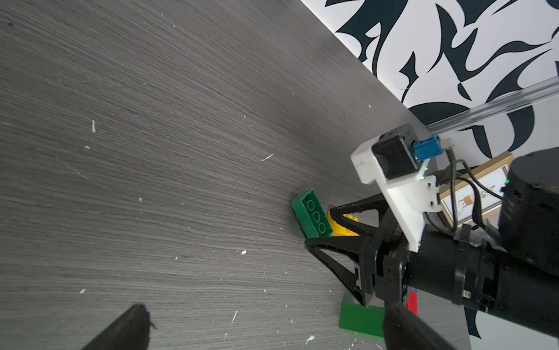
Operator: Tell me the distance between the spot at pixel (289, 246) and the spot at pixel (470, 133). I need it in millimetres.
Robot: 869 millimetres
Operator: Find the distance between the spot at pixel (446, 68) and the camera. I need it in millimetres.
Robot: 705 millimetres
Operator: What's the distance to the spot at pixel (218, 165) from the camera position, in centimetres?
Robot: 26.6 centimetres
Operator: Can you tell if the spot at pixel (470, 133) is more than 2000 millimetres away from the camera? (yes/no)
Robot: no
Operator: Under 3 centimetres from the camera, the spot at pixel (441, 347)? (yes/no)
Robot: no
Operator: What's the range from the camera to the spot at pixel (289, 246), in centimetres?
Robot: 30.6 centimetres
